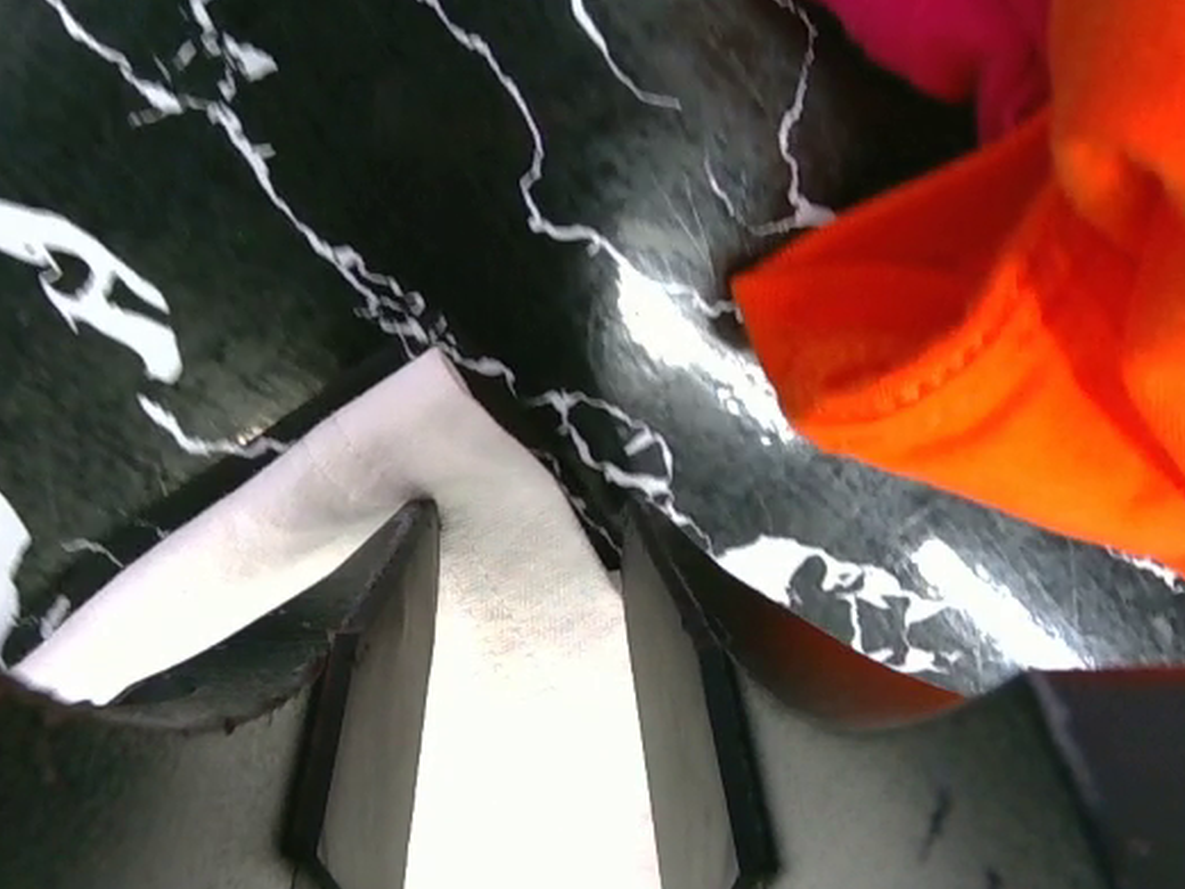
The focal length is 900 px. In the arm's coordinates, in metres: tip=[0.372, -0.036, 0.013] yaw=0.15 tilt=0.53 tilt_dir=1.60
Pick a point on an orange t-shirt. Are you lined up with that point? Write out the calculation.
Orange t-shirt: pixel (1031, 340)
Where the gripper would land: (523, 511)
Gap right in the image ≈ 0.062 m
Gap up in the image ≈ 0.038 m
Image right, in the arm's axes = (cos(yaw), sin(yaw)) = (cos(0.15), sin(0.15)) = (0.989, 0.149)
Image up, in the arm's axes = (-sin(yaw), cos(yaw)) = (-0.149, 0.989)
Move = gap right × image right + gap up × image up = 0.062 × (0.989, 0.149) + 0.038 × (-0.149, 0.989) = (0.056, 0.047) m
New position = tip + move = (0.372, -0.036) + (0.056, 0.047) = (0.428, 0.011) m
Length of the move = √(0.056² + 0.047²) = 0.073 m
Lined up (within 0.02 m)? 0.073 ≥ 0.02, so no
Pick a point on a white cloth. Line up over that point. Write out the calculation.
White cloth: pixel (534, 853)
Where the gripper would land: (523, 511)
Gap right in the image ≈ 0.002 m
Gap up in the image ≈ -0.080 m
Image right, in the arm's axes = (cos(yaw), sin(yaw)) = (cos(0.15), sin(0.15)) = (0.989, 0.149)
Image up, in the arm's axes = (-sin(yaw), cos(yaw)) = (-0.149, 0.989)
Move = gap right × image right + gap up × image up = 0.002 × (0.989, 0.149) + (-0.080) × (-0.149, 0.989) = (0.014, -0.079) m
New position = tip + move = (0.372, -0.036) + (0.014, -0.079) = (0.386, -0.115) m
Length of the move = √(0.014² + (-0.079)²) = 0.080 m
Already lined up (within 0.02 m)? 0.080 ≥ 0.02, so no
